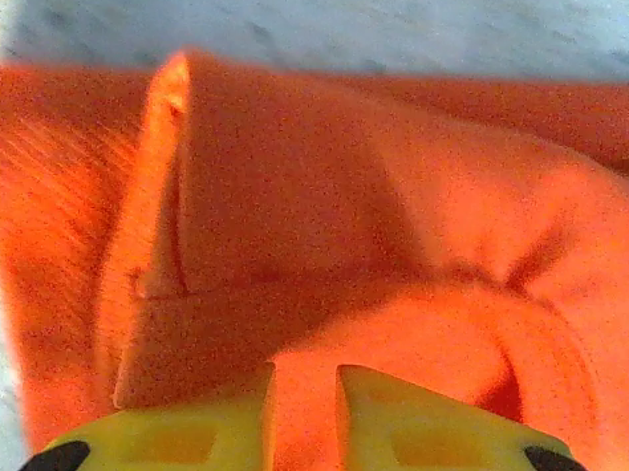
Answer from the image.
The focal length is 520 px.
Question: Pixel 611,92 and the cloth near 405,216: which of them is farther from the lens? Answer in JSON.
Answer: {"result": "pixel 611,92"}

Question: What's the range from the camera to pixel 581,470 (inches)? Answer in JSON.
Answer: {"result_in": 2.4}

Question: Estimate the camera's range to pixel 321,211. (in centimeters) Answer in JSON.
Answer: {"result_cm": 10.3}

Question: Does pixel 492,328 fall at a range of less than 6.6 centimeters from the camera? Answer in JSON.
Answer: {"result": false}

